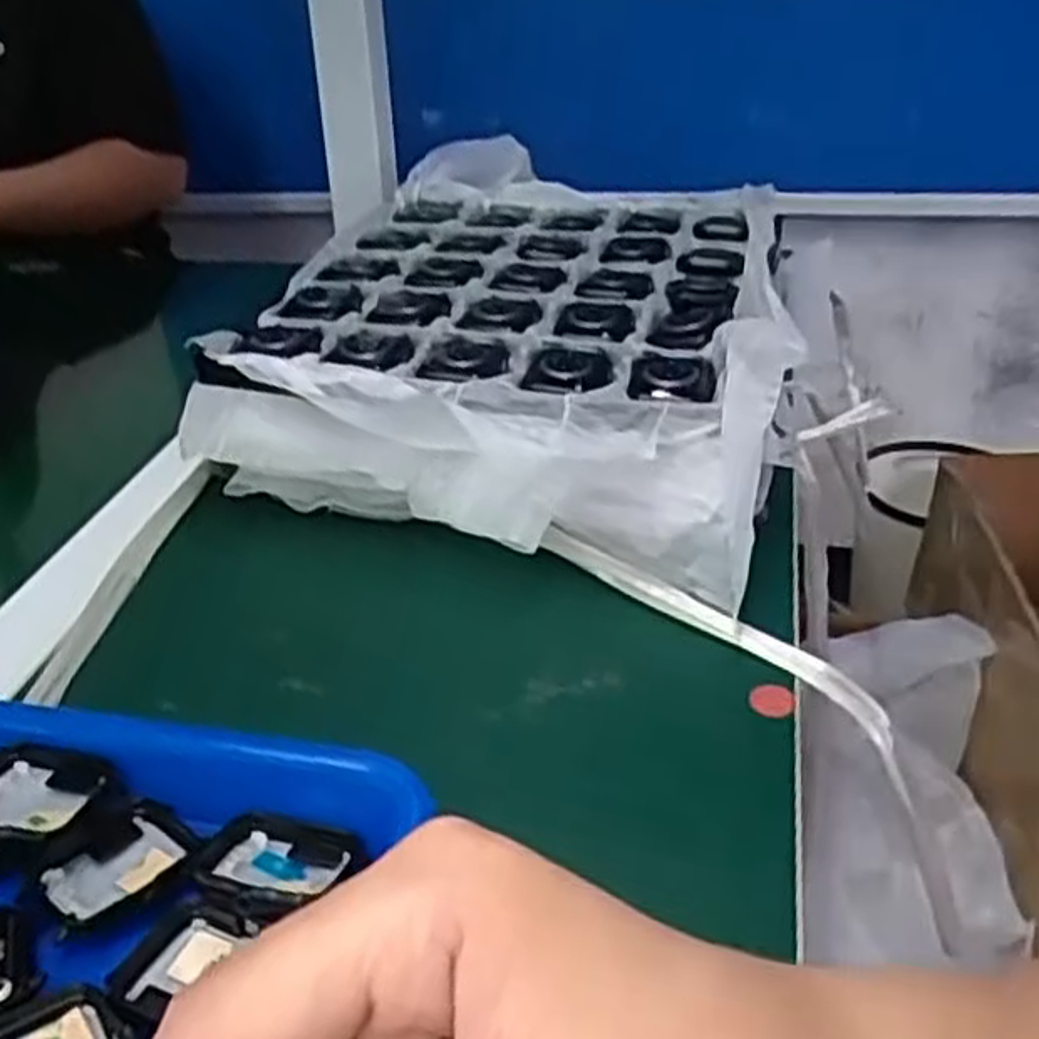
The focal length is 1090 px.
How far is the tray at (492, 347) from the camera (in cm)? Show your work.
Opposite edges: (192, 339), (761, 474)
Physical span ~ 30.9 cm
Apparent span = sqrt((761 - 192)**2 + (474 - 339)**2) = 585 px
Depth = focal length * physical span / apparent span = 1090 * 30.9 / 585 = 57.6 cm
